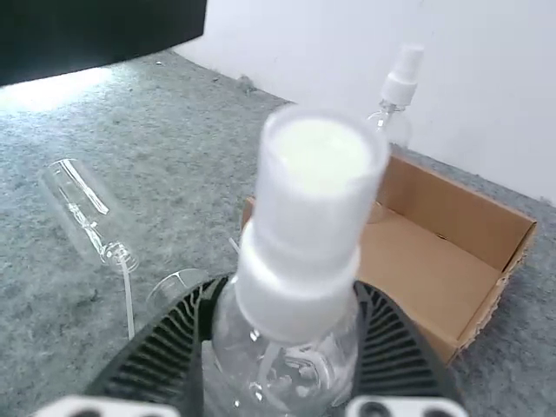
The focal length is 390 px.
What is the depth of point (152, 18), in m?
0.132
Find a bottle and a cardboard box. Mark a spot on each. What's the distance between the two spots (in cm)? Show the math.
Bottle: at (391, 122), depth ≈ 30.5 cm
Cardboard box: at (443, 248), depth ≈ 33.7 cm
Difference across the image ≈ 11.4 cm
Depth difference = 33.7 − 30.5 = 3.2 cm
Straight-line distance = √(difference across the image² + depth difference²) = √(11.4² + 3.2²) = 11.8 cm
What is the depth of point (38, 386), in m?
0.205
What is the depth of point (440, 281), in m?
0.305
